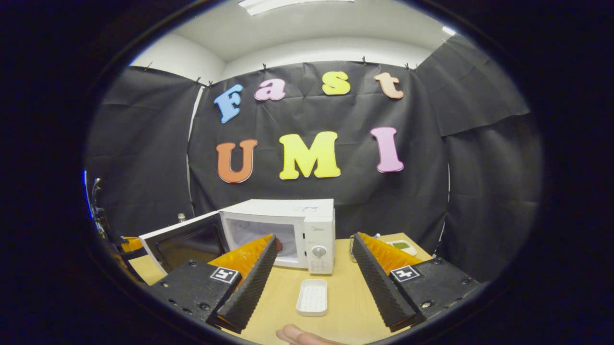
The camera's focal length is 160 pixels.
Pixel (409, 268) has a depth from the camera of 6.2cm.
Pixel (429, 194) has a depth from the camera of 73.7cm.
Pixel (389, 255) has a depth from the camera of 9.1cm.
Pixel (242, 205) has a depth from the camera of 61.9cm.
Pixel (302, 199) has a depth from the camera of 86.5cm.
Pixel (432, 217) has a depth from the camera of 72.4cm.
